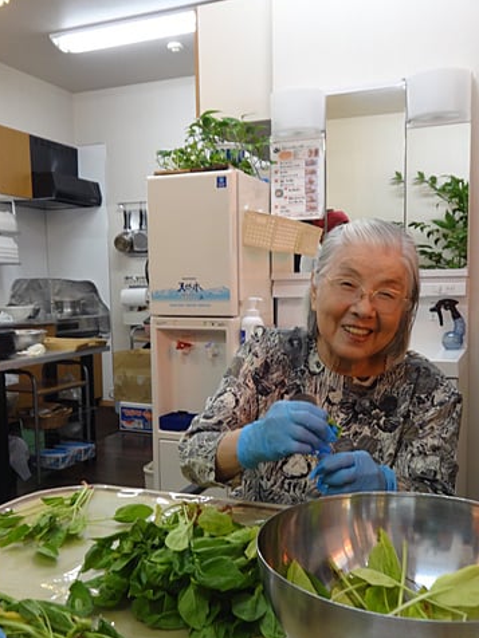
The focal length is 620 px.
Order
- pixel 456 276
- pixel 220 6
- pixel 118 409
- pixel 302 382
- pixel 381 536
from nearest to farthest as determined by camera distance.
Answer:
pixel 381 536
pixel 302 382
pixel 456 276
pixel 220 6
pixel 118 409

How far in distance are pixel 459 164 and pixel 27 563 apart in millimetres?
2548

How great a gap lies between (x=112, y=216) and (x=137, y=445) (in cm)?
248

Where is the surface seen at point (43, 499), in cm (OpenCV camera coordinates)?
(-40, 37, 126)

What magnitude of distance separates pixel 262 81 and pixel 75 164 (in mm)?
3482

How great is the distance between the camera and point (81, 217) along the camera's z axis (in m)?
6.28

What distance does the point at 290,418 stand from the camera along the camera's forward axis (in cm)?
116

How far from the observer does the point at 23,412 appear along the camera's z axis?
420 cm

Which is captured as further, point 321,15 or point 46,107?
point 46,107

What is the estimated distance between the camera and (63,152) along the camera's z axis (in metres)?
6.08

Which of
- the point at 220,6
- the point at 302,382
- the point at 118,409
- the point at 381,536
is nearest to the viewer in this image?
the point at 381,536

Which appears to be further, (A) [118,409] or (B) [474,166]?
(A) [118,409]

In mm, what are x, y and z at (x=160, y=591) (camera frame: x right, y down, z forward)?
(-105, 363, 802)

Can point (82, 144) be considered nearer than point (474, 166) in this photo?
No

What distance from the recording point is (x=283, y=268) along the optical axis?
3.15m

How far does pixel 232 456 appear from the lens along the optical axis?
130 cm

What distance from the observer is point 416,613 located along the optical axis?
24.8 inches

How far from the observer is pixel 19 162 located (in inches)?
218

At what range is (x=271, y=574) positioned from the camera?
0.64 m

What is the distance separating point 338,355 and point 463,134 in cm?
181

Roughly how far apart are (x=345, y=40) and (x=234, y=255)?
48.8 inches

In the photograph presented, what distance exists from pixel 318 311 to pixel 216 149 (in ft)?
5.34

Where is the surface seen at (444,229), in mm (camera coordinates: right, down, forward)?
(945, -409, 2859)
